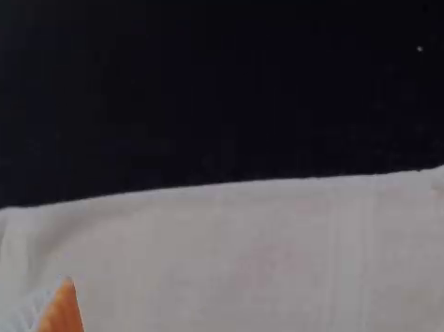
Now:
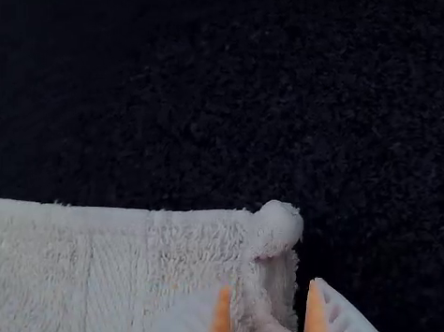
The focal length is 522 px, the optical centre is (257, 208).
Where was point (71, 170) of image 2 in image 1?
[312, 162]
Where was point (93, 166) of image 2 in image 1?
[326, 159]
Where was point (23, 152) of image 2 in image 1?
[272, 155]
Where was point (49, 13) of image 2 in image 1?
[267, 72]
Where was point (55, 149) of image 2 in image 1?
[297, 151]
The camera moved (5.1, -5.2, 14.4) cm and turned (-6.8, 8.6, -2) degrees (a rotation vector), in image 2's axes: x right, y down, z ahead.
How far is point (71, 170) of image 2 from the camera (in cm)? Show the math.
Match in image 1: (312, 162)
Lens distortion: too large to triangulate
Estimated depth ≈ 16.6 cm
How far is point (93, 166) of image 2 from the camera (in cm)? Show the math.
Match in image 1: (326, 159)
Lens distortion: too large to triangulate
Estimated depth ≈ 16.3 cm
